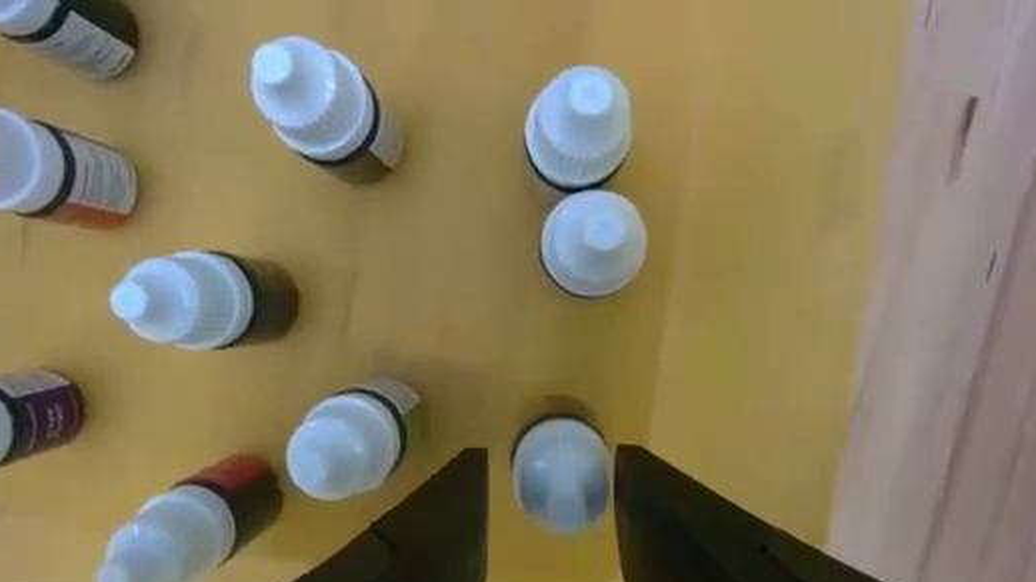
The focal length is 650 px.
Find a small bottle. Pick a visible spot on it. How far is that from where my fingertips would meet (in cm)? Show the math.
Where the fingertips would meet: at (556, 479), depth ≈ 11.0 cm
Small bottle: at (317, 99), depth ≈ 10.6 cm
Ahead = object depth − fingertip depth = 10.6 − 11.0 = -0.4 cm
Right of the fingertips ≈ -4.0 cm
Down from the fingertips ≈ -6.3 cm
Straight-line distance = √(ahead² + right² + down²) = √((-0.4)² + (-4.0)² + (-6.3)²) = 7.5 cm
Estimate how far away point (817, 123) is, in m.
0.13
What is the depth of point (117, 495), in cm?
15.3
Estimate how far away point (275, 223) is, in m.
0.14
